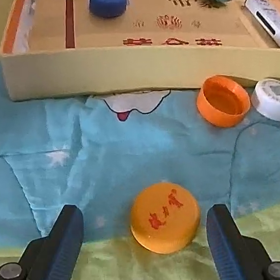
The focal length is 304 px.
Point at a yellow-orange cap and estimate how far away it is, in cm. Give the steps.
Location: (165, 217)
Endpoints: (130, 218), (199, 218)
Size in the image = 199 - 130 = 69 px
Real size ~ 3.0 cm
Distance = focal length * real size / size in the image = 304 * 3.0 / 69 = 13.2 cm
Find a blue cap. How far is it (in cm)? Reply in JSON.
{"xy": [109, 2], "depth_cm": 21.8}
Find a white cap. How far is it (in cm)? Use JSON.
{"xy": [275, 98], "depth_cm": 17.3}
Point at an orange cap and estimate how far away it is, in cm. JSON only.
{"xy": [223, 101], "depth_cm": 18.1}
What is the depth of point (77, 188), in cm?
13.6
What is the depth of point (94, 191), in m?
0.14
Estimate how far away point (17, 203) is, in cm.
12.7
